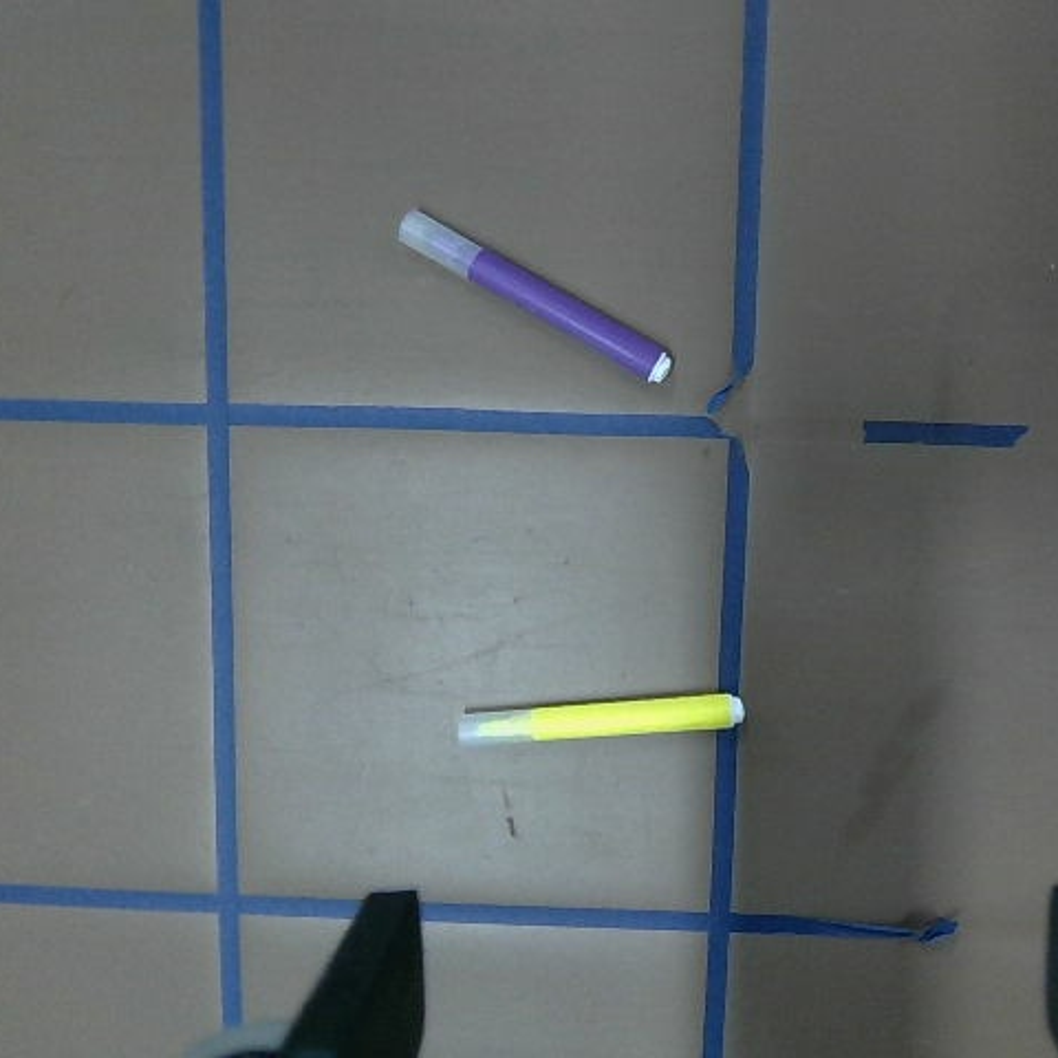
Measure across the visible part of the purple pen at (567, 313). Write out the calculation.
Physical size ≈ 13.6 cm
Opposite edges: (402, 221), (669, 371)
Size in pixels = √((669 − 402)² + (371 − 221)²) = 306 px
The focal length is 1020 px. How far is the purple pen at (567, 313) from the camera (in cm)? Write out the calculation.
Depth = focal length × physical size / size in pixels = 1020 × 13.6 / 306 = 45.3 cm
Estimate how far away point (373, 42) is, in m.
0.448
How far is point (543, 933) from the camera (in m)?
0.497
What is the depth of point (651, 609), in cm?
47.6
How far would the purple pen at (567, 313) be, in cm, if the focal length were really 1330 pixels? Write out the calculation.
Depth = focal length × physical size / size in pixels = 1330 × 13.6 / 306 = 59.1 cm
